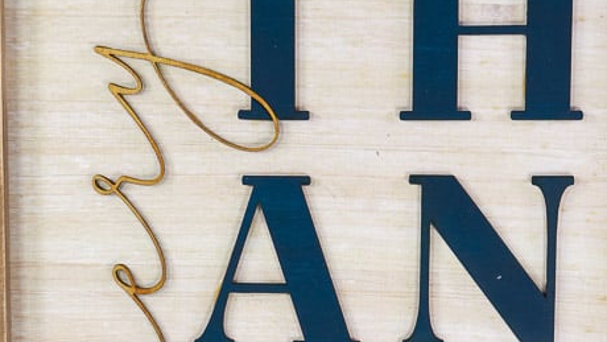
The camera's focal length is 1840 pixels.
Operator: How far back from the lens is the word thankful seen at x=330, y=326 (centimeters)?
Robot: 91.3
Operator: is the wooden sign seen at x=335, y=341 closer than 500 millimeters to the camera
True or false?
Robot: false
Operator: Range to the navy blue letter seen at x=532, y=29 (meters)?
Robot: 0.892
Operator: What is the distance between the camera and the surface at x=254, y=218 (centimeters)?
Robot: 90.9
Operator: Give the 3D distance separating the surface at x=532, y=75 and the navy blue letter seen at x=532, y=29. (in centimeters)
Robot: 2.2
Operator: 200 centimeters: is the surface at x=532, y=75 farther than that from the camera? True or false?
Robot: false
